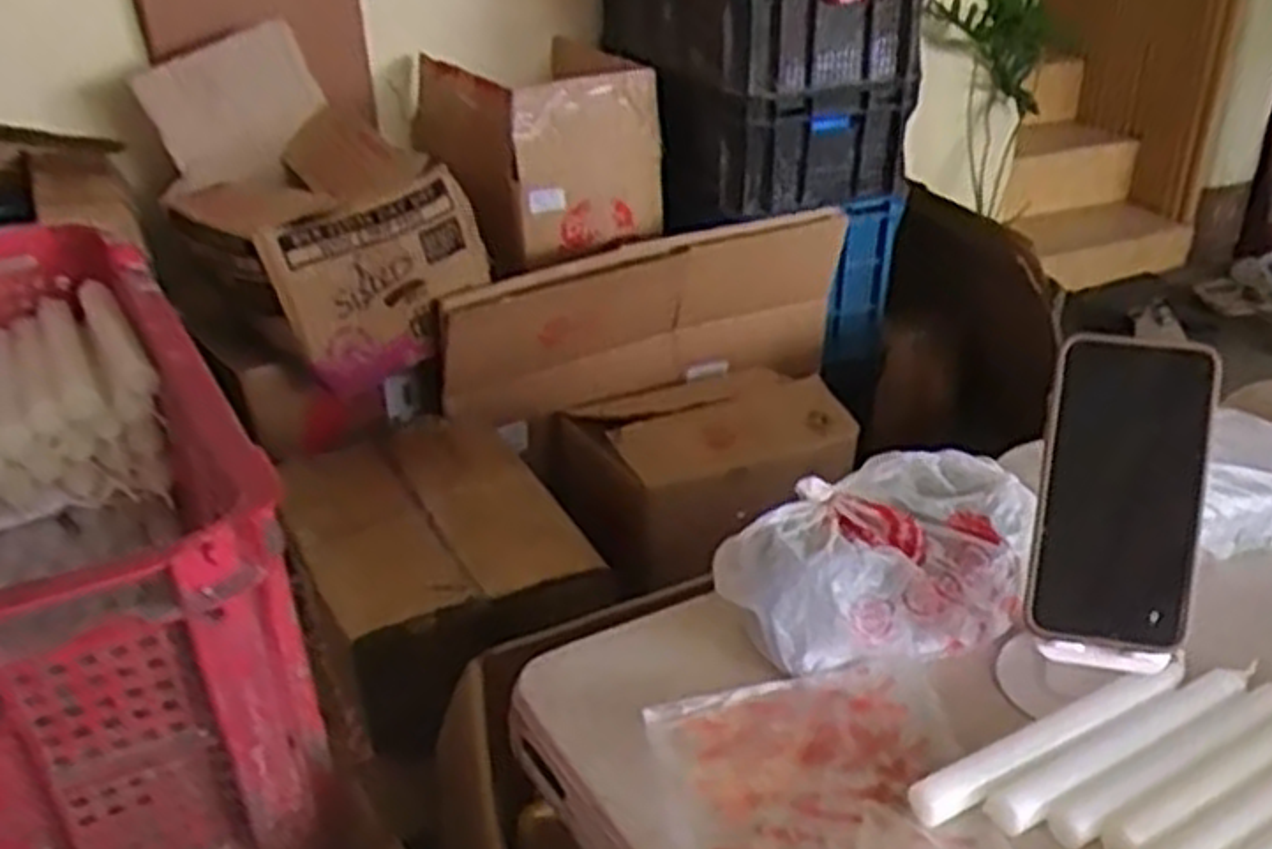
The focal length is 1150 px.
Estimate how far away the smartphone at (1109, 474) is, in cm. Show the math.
Opposite edges: (1146, 341), (1105, 651)
True span across the line of sight ~ 16.0 cm
Span in the image = sqrt((1146 - 1105)**2 + (651 - 341)**2) = 313 px
Depth = focal length * true span / span in the image = 1150 * 16.0 / 313 = 58.8 cm
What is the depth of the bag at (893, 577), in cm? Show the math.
Opposite edges: (711, 581), (1031, 536)
True span across the line of sight ~ 18.8 cm
Span in the image = sqrt((1031 - 711)**2 + (581 - 536)**2) = 323 px
Depth = focal length * true span / span in the image = 1150 * 18.8 / 323 = 66.9 cm
